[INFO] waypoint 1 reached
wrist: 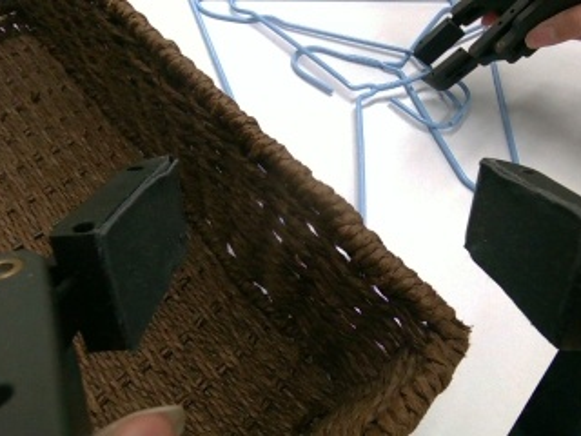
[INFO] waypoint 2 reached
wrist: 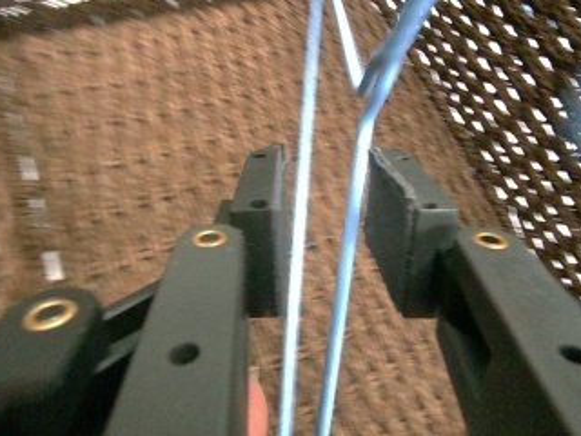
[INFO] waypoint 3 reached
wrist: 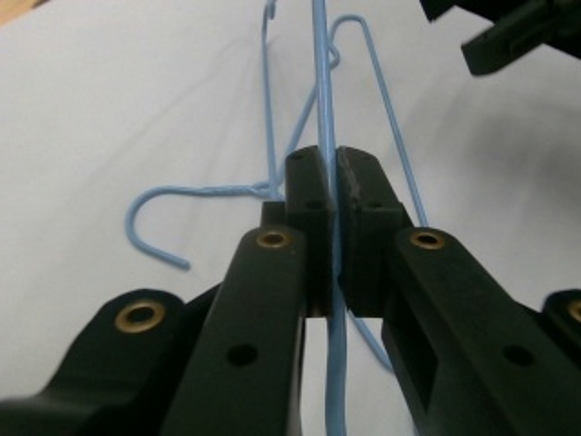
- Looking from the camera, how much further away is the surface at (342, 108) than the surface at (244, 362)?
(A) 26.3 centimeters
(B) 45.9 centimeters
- A
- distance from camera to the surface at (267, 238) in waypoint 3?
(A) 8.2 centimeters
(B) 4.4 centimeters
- A
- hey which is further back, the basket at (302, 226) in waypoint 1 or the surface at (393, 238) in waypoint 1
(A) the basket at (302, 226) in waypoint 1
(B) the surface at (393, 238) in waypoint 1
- B
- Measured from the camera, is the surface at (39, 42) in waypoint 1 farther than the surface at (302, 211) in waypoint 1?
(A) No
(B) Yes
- B
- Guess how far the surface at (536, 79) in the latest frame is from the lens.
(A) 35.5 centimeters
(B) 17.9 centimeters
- A
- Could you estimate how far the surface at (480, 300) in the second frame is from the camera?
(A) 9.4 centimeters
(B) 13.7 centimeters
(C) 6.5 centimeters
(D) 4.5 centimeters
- C
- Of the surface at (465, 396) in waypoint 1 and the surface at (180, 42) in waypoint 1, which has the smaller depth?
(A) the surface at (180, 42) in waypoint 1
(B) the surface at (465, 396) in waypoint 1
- B
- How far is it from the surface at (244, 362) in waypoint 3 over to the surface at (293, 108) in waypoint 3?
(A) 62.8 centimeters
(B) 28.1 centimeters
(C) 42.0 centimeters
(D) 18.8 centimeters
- B
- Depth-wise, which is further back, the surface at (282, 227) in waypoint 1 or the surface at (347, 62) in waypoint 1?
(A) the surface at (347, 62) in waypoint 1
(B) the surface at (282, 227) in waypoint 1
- A
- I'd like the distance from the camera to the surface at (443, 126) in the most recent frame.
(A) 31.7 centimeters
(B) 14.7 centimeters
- A
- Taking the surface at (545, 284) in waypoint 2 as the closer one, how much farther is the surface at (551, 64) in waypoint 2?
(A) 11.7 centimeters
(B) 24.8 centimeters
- A
